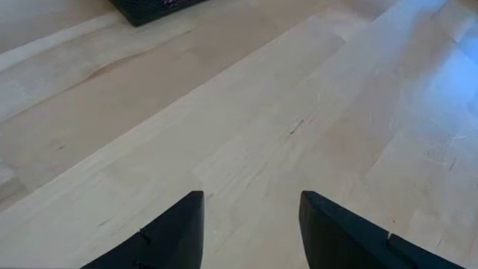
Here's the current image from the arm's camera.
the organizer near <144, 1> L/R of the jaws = left
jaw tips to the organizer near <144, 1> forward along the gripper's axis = 17.4 centimeters
